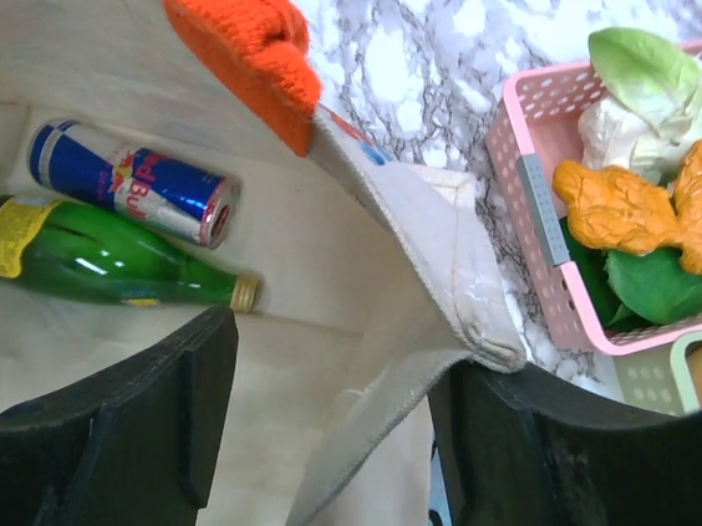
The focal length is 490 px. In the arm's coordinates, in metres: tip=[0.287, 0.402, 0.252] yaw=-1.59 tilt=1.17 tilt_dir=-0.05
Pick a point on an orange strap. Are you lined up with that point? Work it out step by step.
Orange strap: at (245, 40)
Where the gripper would land if lowered straight down: (319, 366)
Error right in the picture ≈ -0.018 m
Error up in the picture ≈ 0.042 m
Picture right, in the arm's axes = (cos(yaw), sin(yaw)) = (cos(-1.59), sin(-1.59)) = (-0.019, -1.000)
Picture up, in the arm's axes = (-sin(yaw), cos(yaw)) = (1.000, -0.019)
Move = error right × picture right + error up × picture up = -0.018 × (-0.019, -1.000) + 0.042 × (1.000, -0.019) = (0.042, 0.017) m
Target = tip + move = (0.287, 0.402) + (0.042, 0.017) = (0.329, 0.419) m
Length of the move = √(0.042² + 0.017²) = 0.045 m
Lined up (within 0.02 m)? 0.045 ≥ 0.02, so no
